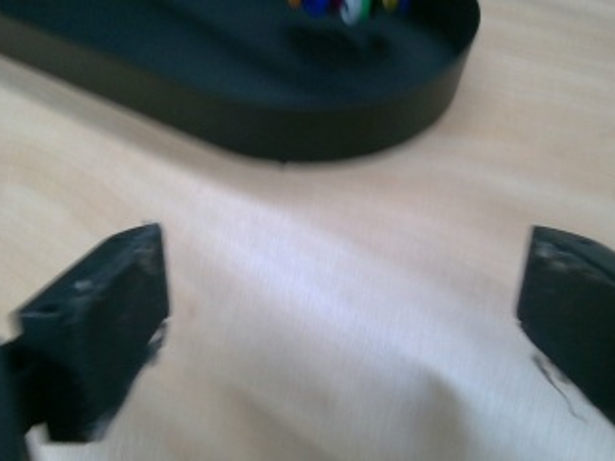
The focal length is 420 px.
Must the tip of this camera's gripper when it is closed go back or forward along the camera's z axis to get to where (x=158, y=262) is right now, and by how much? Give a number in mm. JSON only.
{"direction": "back", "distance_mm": 23}

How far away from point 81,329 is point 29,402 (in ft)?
0.041

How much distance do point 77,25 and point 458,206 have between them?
0.740ft

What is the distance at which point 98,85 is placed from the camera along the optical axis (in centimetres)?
18.2

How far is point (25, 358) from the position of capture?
0.202 ft

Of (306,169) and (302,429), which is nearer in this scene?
(302,429)

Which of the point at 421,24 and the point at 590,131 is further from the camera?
the point at 421,24

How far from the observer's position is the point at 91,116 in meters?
0.188

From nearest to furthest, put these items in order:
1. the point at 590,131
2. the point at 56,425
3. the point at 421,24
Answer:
the point at 56,425 → the point at 590,131 → the point at 421,24

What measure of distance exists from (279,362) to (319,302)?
0.076ft

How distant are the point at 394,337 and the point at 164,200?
98 millimetres

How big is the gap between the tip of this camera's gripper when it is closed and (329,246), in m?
0.036

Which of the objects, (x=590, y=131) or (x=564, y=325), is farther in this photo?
(x=590, y=131)

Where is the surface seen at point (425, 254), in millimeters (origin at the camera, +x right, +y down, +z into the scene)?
(42, 8, 147)

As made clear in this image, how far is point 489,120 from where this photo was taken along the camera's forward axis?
188mm

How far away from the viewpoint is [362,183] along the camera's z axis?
16.6cm

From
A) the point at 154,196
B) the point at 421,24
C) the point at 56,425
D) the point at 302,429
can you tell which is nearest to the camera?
the point at 56,425

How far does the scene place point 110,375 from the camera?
0.069 meters

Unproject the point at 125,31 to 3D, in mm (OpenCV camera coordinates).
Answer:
(-101, -110, 230)

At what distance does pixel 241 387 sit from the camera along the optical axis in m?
0.121

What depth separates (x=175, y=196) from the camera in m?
0.161

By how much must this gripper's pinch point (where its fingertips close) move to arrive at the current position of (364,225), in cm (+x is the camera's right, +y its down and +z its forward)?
(1.2, -0.8, 4.2)

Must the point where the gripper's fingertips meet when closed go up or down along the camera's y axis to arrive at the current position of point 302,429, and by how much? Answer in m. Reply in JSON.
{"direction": "down", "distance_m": 0.048}

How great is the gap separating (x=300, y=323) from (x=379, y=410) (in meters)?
0.034

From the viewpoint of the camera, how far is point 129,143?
17.8 cm

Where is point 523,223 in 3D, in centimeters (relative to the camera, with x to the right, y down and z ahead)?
(8.1, -0.2, 15.5)

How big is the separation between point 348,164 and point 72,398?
131 millimetres
